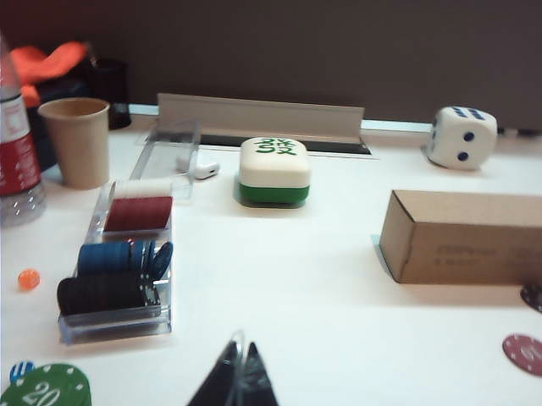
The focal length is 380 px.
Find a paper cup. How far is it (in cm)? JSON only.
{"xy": [76, 120], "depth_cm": 42.6}
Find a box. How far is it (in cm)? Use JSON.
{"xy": [441, 237], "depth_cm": 33.6}
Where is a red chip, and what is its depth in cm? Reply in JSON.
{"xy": [140, 213], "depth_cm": 37.2}
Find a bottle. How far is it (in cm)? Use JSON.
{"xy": [21, 188], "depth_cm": 38.4}
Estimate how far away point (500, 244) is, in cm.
34.3
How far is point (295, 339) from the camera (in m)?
0.293
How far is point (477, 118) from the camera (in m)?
0.581
